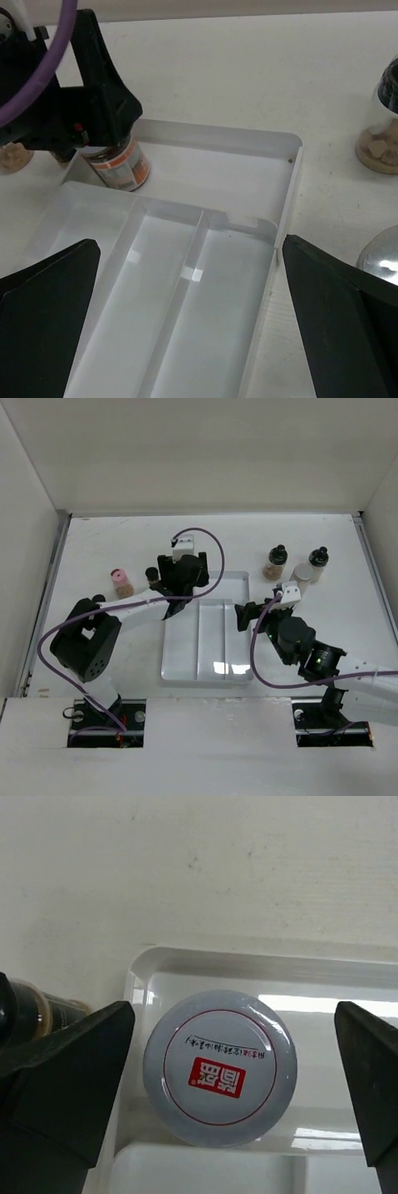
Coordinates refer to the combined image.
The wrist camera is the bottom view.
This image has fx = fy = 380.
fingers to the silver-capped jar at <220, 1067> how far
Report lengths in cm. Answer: The separation between the fingertips and the silver-capped jar at <220, 1067> measures 2.3 cm.
